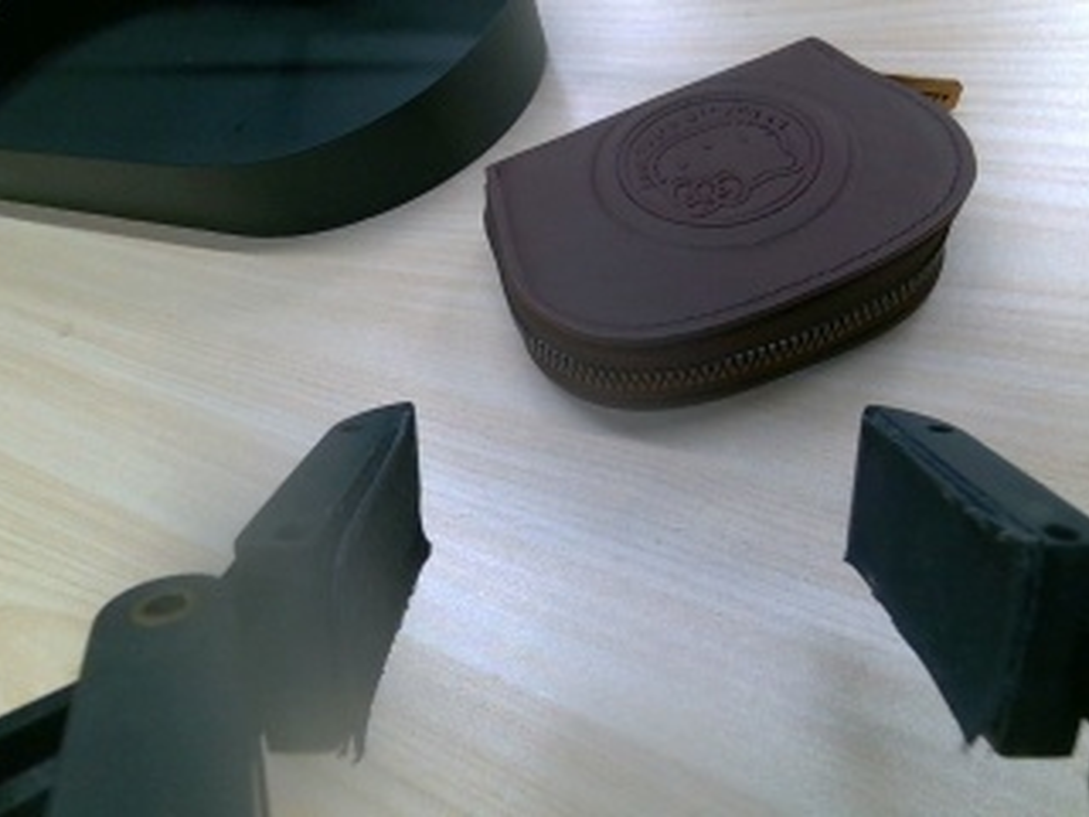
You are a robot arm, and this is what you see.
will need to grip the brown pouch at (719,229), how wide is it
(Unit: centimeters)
Maybe 10.8 cm.

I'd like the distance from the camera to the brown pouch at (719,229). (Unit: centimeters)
16.4 cm from the camera.

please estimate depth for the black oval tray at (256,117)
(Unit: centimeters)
About 28.7 cm.

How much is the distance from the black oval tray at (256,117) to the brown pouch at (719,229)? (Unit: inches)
It's about 8.3 in.

